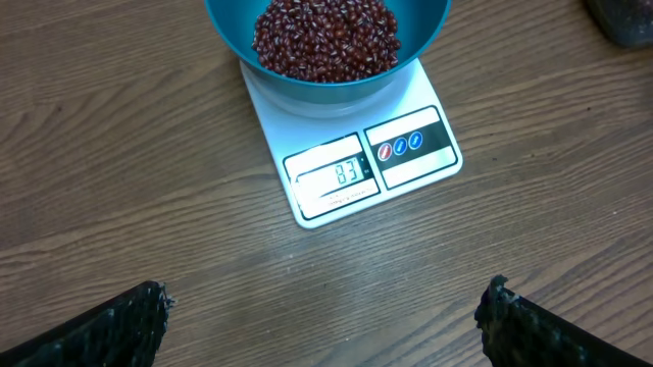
**Question:** what in-plane offset gets the end effector aligned with the blue bowl @ column 434, row 24 in the wrist cam view
**Answer:** 7.2 cm right, 7.1 cm up

**Question:** Camera view: the white kitchen scale @ column 414, row 153 left or right of the gripper?
**Answer:** Right

**Question:** What forward distance along the gripper's pointing direction separates the fingertips from the white kitchen scale @ column 414, row 153?
**Answer:** 19.5 cm

**Question:** Find the depth of the blue bowl @ column 434, row 24.
**Answer:** 22.1 cm

